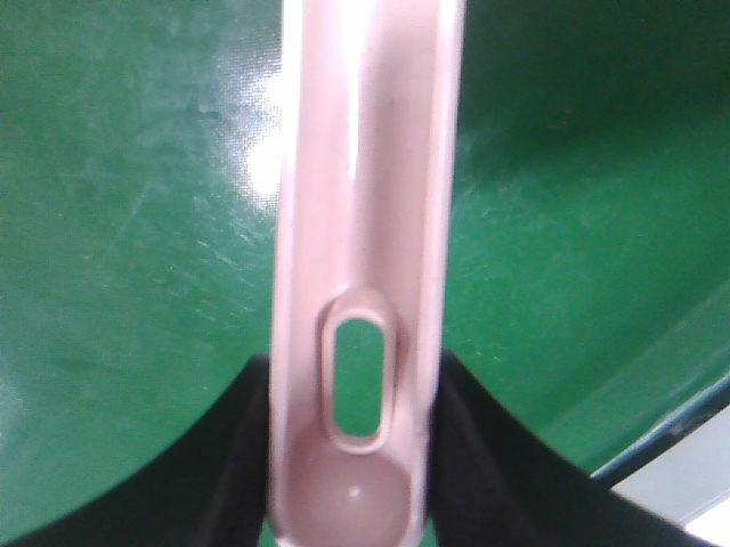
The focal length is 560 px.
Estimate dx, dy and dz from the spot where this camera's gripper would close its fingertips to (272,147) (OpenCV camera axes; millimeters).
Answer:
(-29, -66, 82)

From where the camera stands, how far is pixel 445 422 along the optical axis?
0.322ft

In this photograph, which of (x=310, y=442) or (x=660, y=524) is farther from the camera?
(x=310, y=442)

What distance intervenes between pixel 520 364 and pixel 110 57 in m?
0.194

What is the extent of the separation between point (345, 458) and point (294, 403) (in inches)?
0.74

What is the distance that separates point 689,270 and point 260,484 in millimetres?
172

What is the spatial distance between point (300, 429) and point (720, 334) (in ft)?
0.570

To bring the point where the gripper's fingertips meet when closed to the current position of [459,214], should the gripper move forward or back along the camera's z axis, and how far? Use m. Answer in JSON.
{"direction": "forward", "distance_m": 0.084}

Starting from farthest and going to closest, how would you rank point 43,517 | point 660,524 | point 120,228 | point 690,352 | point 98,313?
point 43,517, point 98,313, point 120,228, point 690,352, point 660,524

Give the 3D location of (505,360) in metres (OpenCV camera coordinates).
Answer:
(0.063, 0.046, 0.230)

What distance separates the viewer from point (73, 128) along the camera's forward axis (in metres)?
0.216

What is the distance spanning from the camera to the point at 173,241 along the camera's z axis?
9.15 inches

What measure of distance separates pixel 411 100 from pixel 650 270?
0.458 feet

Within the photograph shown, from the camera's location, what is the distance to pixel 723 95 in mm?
171

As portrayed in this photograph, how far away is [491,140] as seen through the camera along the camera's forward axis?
190 mm

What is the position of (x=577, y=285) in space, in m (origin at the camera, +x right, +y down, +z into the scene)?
(0.083, 0.014, 0.209)

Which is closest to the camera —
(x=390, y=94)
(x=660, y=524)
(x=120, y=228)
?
(x=660, y=524)

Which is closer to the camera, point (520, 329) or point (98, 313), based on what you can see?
point (520, 329)

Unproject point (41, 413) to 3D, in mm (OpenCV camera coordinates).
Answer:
(-163, 87, 300)

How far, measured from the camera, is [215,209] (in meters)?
0.222

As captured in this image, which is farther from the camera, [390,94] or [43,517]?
[43,517]

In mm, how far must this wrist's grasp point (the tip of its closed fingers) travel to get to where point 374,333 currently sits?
112

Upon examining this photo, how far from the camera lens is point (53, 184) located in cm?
22.9

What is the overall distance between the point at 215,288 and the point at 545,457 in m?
0.183

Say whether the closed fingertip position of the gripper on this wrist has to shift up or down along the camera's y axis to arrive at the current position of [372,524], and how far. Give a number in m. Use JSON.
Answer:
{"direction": "down", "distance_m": 0.023}

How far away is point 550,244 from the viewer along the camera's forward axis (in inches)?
8.01

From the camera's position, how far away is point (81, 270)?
0.248 metres
